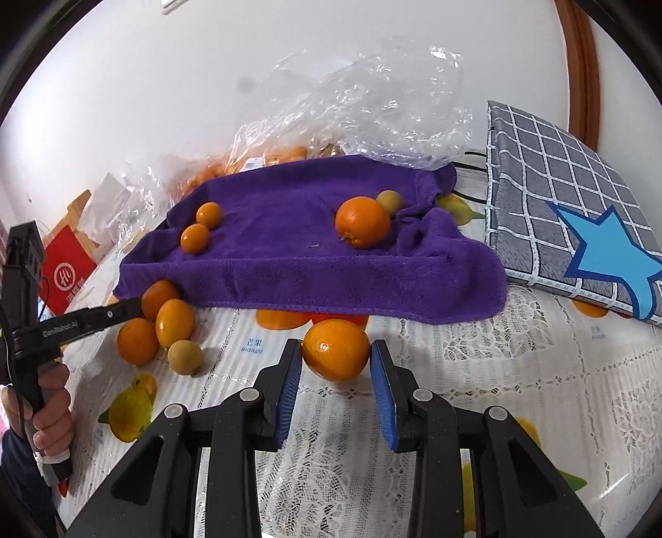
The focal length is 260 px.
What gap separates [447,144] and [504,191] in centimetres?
8.9

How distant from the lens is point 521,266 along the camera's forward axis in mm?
143

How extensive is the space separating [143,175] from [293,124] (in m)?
0.282

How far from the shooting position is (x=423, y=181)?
0.219m

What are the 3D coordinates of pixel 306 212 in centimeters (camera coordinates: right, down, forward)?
(-3.2, -7.6, 26.9)

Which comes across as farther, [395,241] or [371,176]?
[371,176]

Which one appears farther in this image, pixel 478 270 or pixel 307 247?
pixel 307 247

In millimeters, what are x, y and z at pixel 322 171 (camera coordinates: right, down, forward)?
(-17, -143, 309)

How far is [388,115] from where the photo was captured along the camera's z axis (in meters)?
0.287

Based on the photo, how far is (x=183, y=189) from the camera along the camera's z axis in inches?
15.50

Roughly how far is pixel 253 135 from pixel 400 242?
14.76 inches

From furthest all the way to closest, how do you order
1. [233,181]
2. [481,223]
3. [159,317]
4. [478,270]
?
1. [233,181]
2. [481,223]
3. [159,317]
4. [478,270]

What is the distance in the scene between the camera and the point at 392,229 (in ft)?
0.705

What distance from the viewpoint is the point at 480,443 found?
0.060 meters

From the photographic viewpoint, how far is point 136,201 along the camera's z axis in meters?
0.360

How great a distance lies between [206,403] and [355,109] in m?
0.390

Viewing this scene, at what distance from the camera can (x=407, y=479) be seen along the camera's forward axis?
0.090 meters

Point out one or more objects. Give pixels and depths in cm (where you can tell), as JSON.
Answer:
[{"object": "orange", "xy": [336, 350], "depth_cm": 11.4}, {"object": "blue star", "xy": [571, 215]}, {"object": "towel", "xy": [314, 248], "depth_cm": 22.0}]
